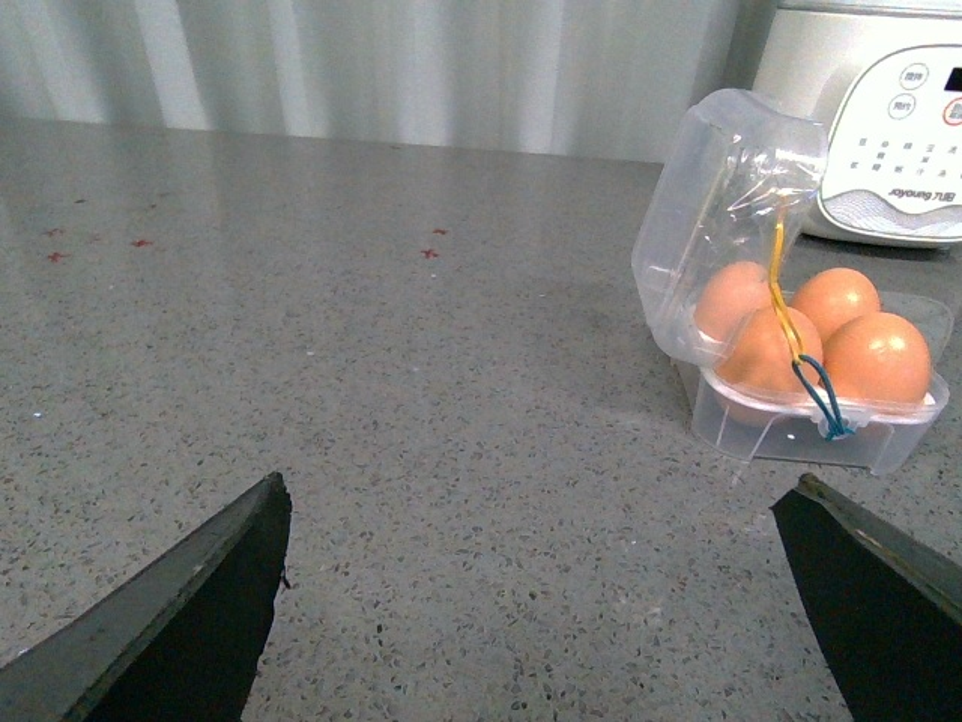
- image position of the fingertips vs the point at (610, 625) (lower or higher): higher
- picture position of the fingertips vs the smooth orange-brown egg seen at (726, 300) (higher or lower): lower
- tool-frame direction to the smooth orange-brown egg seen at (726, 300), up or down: down
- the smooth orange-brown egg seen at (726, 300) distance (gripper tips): 6.3 inches
